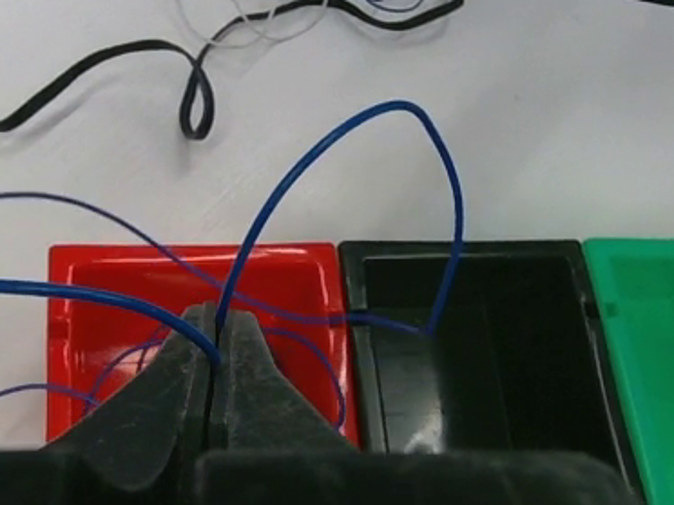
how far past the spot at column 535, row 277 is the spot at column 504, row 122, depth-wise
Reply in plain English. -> Seen from the camera, the spot at column 504, row 122 lies further off than the spot at column 535, row 277 by about 10.2 centimetres.
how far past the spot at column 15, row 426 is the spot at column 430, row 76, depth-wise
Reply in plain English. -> Seen from the camera, the spot at column 430, row 76 lies further off than the spot at column 15, row 426 by about 14.3 centimetres.
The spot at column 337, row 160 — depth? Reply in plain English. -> From the viewpoint of this photo, the spot at column 337, row 160 is 41.5 centimetres away.
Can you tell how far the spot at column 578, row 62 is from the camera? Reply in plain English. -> The depth of the spot at column 578, row 62 is 49.8 centimetres.
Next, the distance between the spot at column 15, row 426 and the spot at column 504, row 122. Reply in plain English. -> As the crow flies, the spot at column 15, row 426 to the spot at column 504, row 122 is 33.5 centimetres.
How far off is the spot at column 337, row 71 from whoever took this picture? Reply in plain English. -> The depth of the spot at column 337, row 71 is 43.7 centimetres.
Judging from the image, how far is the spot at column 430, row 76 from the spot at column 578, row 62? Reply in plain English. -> Straight-line distance, the spot at column 430, row 76 to the spot at column 578, row 62: 11.3 centimetres.
